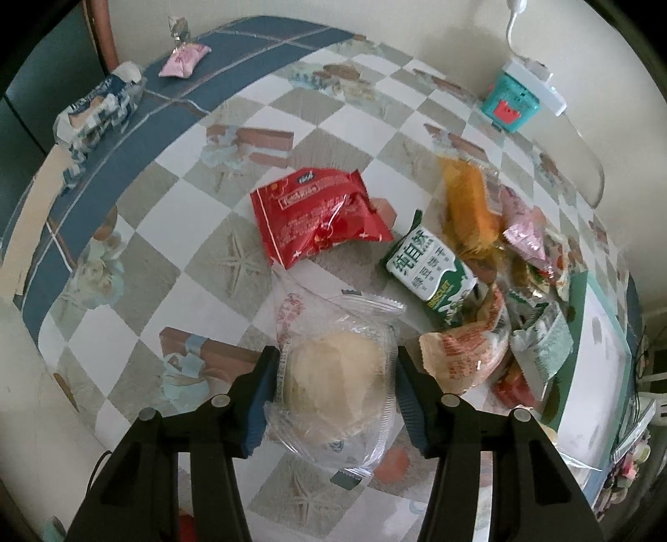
<question>please estimate depth for pixel (491, 187)
A rough figure will do. Answer in a sentence.</question>
<answer>The camera depth at pixel (491, 187) is 7in.</answer>
<question>Work out whether pixel (277, 261) or pixel (390, 168) is the more distant one. Answer in a sentence.</question>
<answer>In this photo, of pixel (277, 261) and pixel (390, 168), the more distant one is pixel (390, 168).</answer>
<question>Measure the straight-line distance from pixel (355, 224) to pixel (390, 168). A rough figure will do. Answer in a sentence.</question>
<answer>From pixel (355, 224) to pixel (390, 168) it is 4in.</answer>
